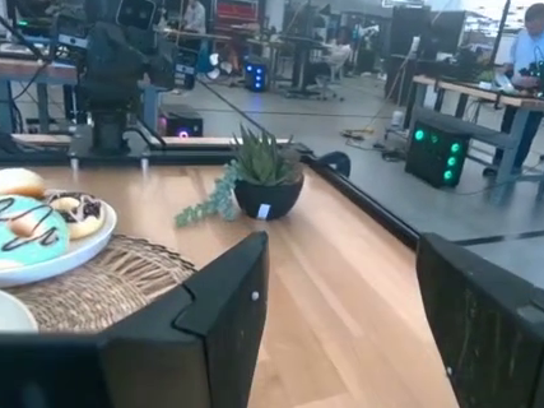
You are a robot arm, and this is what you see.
how far do I still have to push forward to be even with the blue-iced donut at (14, 233)
I need it in inches.

9.2in

Give me the side offset to the blue-iced donut at (14, 233), measured from the fingertips. I need it in inches.

10.5in left

